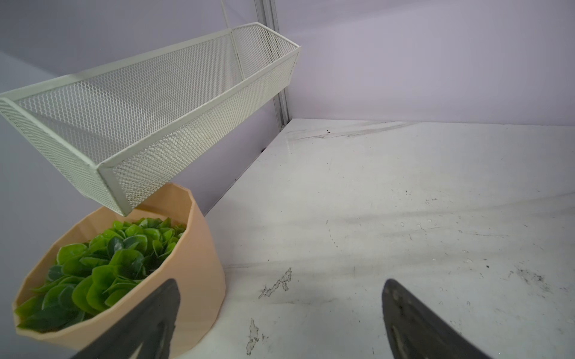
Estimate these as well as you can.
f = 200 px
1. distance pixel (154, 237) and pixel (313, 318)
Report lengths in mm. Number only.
176
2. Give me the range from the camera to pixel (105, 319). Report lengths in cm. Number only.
12.5
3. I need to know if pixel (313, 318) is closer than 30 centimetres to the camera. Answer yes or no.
Yes.
